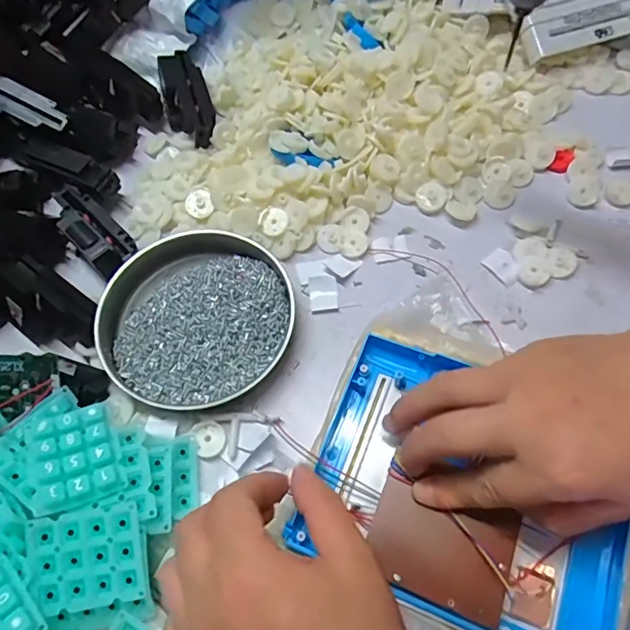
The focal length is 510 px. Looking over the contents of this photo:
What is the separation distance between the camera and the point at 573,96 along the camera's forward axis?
0.442 meters

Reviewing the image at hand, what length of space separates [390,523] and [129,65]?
1.512 feet

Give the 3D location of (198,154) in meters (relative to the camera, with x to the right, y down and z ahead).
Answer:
(-0.101, -0.140, 0.442)

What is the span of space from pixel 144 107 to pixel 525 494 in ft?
1.384

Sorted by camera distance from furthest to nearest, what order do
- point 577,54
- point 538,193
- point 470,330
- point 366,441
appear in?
point 577,54 > point 538,193 > point 470,330 > point 366,441

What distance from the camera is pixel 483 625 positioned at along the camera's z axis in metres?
0.248

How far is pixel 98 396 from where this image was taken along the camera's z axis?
1.135 ft

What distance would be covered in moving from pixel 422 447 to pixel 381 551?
69 millimetres

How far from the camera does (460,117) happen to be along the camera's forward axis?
42.7 cm

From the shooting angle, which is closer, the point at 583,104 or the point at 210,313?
the point at 210,313

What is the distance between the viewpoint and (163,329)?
1.203ft

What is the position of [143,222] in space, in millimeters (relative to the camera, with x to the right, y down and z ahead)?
(-140, -76, 414)

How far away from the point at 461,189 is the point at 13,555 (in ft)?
1.275

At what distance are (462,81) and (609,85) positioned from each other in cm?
13.2

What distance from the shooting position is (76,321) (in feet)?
1.184

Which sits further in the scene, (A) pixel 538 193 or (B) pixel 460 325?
(A) pixel 538 193

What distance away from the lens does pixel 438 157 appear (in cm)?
41.0

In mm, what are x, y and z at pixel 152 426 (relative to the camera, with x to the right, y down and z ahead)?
(-107, 73, 335)

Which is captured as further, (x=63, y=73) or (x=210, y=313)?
(x=63, y=73)

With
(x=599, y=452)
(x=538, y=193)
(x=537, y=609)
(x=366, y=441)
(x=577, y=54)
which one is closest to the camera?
(x=599, y=452)

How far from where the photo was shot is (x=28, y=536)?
276mm

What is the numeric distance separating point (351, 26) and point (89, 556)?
0.449m

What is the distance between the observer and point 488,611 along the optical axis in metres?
0.250
